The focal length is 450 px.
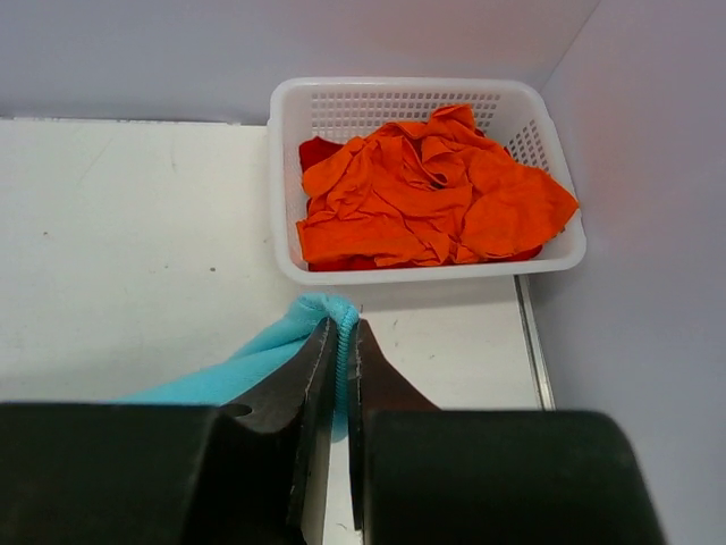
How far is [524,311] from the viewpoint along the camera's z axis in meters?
0.588

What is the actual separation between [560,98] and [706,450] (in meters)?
0.417

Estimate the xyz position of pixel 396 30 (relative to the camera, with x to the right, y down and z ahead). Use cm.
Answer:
(3.8, -28.3, 50.2)

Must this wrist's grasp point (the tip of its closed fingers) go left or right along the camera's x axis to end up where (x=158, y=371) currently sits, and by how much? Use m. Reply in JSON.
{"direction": "left", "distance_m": 0.226}

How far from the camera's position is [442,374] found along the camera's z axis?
1.759 ft

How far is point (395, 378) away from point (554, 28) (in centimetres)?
56.2

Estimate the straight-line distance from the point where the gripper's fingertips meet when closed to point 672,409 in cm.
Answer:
39.2

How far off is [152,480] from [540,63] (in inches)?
25.38

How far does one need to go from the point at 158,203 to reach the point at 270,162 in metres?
0.181

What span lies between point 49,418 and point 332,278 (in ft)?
1.374

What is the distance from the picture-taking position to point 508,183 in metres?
0.572

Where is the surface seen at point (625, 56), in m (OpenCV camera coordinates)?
(0.266, -0.226, 0.444)

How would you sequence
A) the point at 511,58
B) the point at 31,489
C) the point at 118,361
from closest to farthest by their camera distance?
the point at 31,489 → the point at 118,361 → the point at 511,58

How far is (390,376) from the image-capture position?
0.313 feet

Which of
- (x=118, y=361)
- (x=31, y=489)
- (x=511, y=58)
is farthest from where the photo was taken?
(x=511, y=58)

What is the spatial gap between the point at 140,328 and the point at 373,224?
30.3 cm

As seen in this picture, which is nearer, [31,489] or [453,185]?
[31,489]

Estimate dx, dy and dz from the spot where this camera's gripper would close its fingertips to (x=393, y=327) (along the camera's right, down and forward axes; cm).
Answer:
(4.3, 4.3, 40.0)

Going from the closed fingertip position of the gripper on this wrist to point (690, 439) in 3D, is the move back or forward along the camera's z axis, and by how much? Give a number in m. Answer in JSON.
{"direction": "forward", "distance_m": 0.231}

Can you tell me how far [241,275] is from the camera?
21.65 inches

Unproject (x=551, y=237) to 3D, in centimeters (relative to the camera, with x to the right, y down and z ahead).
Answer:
(22.5, -4.9, 52.8)

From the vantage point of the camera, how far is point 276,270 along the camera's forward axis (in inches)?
21.92

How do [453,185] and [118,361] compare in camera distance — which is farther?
[453,185]

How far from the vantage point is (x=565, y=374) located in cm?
54.9

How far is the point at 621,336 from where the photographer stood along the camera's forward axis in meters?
0.457

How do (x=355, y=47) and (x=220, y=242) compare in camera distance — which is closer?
(x=355, y=47)

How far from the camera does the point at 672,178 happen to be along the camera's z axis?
0.393 metres
